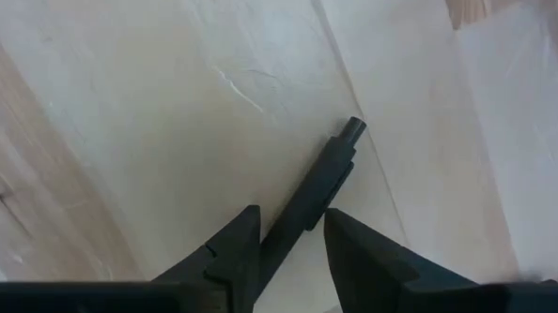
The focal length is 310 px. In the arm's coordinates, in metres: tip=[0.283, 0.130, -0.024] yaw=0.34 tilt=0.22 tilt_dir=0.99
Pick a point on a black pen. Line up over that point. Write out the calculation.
Black pen: pixel (324, 184)
Where the gripper would land: (293, 219)
Error right in the image ≈ 0.007 m
Error up in the image ≈ 0.016 m
Image right, in the arm's axes = (cos(yaw), sin(yaw)) = (cos(0.34), sin(0.34)) = (0.943, 0.333)
Image up, in the arm's axes = (-sin(yaw), cos(yaw)) = (-0.333, 0.943)
Move = error right · image right + error up · image up = 0.007 · (0.943, 0.333) + 0.016 · (-0.333, 0.943) = (0.001, 0.017) m
Goal = tip + move = (0.283, 0.130) + (0.001, 0.017) = (0.284, 0.147) m
Length of the move = √(0.001² + 0.017²) = 0.017 m
Lined up to begin with (within 0.02 m)? 0.017 < 0.02, so yes
